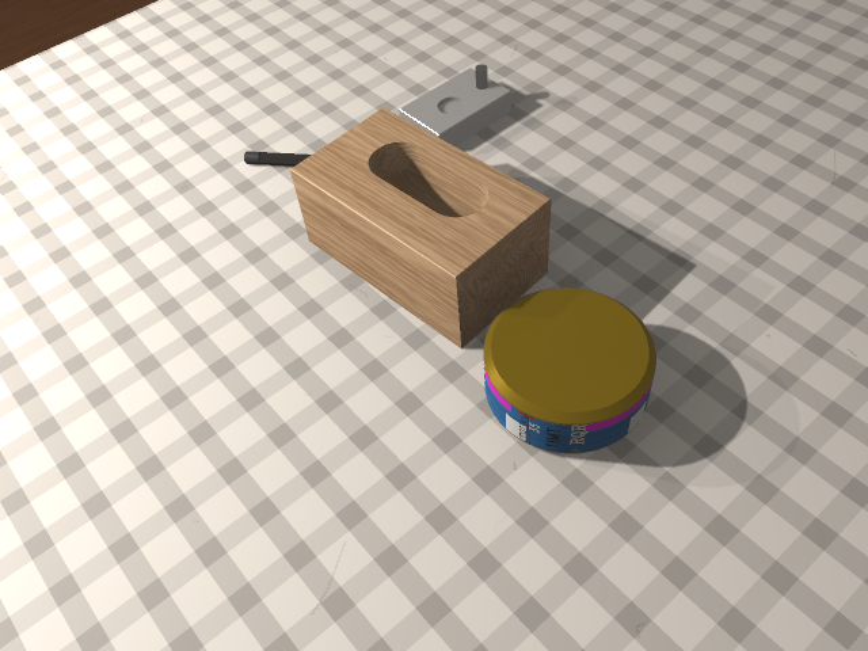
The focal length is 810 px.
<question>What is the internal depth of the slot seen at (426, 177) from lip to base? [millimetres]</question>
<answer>34</answer>
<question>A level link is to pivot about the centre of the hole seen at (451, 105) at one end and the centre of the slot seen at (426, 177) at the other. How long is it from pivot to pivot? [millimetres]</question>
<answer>123</answer>
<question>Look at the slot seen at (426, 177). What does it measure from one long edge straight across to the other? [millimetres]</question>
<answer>34</answer>
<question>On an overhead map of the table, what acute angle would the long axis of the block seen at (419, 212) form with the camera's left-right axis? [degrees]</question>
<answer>44</answer>
